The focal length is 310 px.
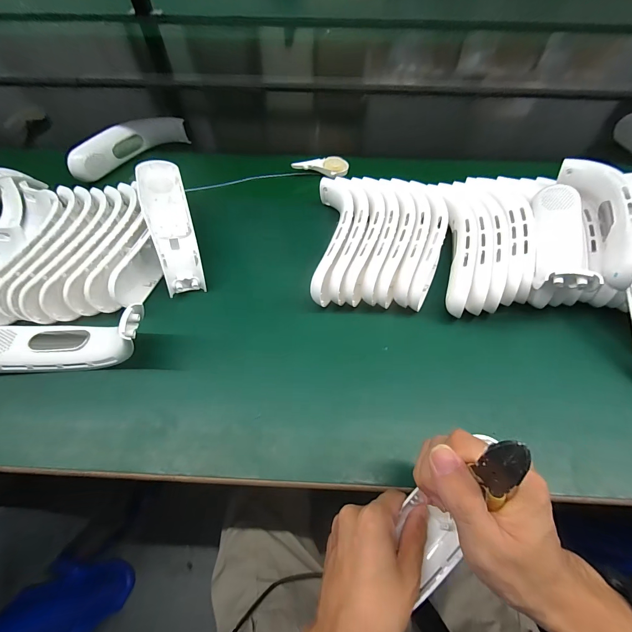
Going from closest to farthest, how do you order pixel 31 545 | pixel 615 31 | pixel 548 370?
pixel 548 370 < pixel 31 545 < pixel 615 31

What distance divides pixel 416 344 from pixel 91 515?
1.942 feet

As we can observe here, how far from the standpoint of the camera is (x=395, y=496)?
25.4 centimetres

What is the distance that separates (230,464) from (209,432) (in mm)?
36

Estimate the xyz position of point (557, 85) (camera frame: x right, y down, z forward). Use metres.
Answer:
(1.213, -1.160, 1.544)

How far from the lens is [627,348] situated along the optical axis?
33.0 cm

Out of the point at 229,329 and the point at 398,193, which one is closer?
the point at 229,329

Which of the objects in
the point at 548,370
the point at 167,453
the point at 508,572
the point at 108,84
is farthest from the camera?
the point at 108,84

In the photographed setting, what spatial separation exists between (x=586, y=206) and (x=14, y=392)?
697mm

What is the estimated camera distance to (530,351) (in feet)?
1.100

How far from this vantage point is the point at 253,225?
0.453 m

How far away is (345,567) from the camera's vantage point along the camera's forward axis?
218 mm

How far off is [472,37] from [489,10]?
98 mm

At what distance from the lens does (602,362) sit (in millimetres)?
330

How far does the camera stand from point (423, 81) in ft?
5.161

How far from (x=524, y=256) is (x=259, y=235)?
343 mm

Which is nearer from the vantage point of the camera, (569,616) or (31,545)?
(569,616)

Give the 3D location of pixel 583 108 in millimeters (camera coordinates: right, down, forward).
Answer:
(1556, -1204, 1788)

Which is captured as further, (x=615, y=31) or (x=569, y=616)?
(x=615, y=31)

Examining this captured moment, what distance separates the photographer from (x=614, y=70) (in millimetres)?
1426

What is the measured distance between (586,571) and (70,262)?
1.697 feet

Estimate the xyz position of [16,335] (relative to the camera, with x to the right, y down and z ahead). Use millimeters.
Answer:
(-312, 21, 321)

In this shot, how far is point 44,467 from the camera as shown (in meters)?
0.287
